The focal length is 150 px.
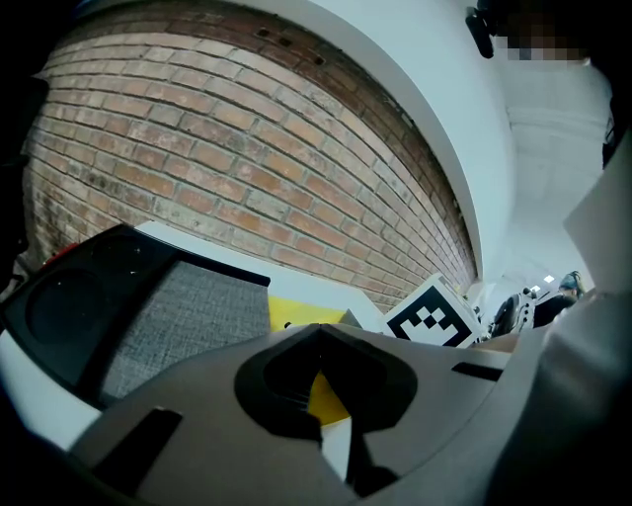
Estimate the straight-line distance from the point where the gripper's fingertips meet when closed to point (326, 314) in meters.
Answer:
0.206

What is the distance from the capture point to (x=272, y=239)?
0.427 metres

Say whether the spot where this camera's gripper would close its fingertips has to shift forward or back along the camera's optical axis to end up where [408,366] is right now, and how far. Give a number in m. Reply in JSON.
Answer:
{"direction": "back", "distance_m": 0.061}

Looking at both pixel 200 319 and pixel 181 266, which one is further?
pixel 181 266

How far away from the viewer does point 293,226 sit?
1.424 ft

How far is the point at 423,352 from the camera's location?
57 mm

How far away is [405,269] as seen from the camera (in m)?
0.728

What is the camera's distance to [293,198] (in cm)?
40.0

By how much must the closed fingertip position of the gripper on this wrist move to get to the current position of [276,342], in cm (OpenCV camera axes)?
(-3.1, -0.3, -3.5)

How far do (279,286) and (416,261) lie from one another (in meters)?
0.745

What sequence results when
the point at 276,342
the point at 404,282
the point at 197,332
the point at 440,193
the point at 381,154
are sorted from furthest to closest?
the point at 404,282 → the point at 440,193 → the point at 381,154 → the point at 197,332 → the point at 276,342

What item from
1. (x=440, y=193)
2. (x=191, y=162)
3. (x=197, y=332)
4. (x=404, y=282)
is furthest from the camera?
(x=404, y=282)

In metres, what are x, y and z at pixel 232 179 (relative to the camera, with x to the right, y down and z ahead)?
(-0.214, -0.184, 0.326)

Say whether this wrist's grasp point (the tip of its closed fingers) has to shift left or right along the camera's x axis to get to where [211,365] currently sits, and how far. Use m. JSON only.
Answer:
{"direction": "left", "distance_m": 0.054}

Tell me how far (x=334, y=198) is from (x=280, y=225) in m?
0.182

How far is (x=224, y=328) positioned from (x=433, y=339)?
0.623 feet

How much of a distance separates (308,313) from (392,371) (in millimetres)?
248

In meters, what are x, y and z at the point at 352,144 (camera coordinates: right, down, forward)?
(0.105, -0.325, 0.387)

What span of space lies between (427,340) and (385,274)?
63.8 cm

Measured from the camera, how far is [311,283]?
0.477m

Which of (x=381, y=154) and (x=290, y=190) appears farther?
(x=381, y=154)

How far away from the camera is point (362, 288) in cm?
65.9

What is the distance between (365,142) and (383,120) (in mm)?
120

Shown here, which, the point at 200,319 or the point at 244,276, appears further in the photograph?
the point at 244,276

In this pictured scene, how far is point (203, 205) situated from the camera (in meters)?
0.323

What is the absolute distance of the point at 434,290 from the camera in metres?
0.101

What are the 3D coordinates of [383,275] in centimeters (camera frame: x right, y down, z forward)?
(31.9, 11.1, 67.6)
